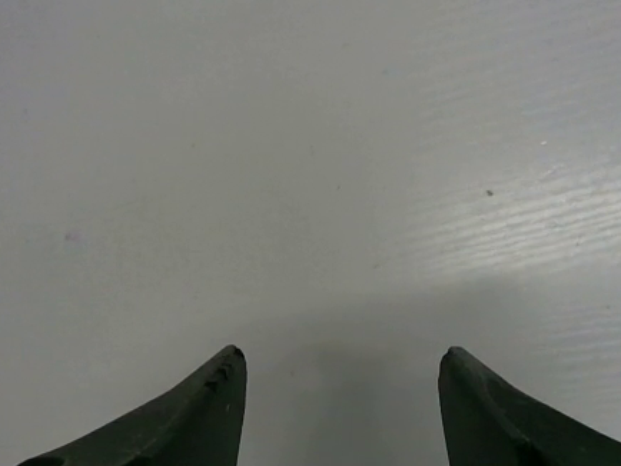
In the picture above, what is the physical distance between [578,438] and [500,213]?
0.508 feet

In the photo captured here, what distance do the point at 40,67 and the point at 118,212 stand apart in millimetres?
87

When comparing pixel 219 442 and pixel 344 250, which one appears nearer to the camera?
pixel 219 442

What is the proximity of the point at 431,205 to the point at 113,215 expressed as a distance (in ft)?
0.495

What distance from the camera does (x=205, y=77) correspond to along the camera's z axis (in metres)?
0.269

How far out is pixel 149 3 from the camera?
281mm

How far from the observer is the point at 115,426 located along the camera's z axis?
0.091 meters

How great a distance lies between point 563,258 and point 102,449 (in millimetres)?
190

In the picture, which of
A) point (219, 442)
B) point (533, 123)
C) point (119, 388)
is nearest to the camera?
point (219, 442)

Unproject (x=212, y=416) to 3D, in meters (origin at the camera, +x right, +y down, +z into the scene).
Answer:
(-0.019, 0.036, 0.110)

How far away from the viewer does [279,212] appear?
25.3 cm

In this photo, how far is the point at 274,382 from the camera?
0.811ft

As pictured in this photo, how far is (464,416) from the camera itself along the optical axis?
113mm

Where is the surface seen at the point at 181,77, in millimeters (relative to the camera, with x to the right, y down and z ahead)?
(-60, -72, 273)

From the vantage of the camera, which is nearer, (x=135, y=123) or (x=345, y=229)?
(x=345, y=229)

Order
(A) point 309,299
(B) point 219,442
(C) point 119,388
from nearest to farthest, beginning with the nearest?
(B) point 219,442 < (A) point 309,299 < (C) point 119,388

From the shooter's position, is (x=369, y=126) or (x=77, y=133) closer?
(x=369, y=126)

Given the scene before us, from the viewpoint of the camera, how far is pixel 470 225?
0.753 ft

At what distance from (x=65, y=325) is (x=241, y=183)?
11.3 centimetres

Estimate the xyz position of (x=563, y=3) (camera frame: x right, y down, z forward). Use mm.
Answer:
(102, -93, 226)

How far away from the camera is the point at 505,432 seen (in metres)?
0.084

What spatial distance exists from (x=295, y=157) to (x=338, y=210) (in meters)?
0.031

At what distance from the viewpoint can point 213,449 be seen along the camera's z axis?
0.110 meters
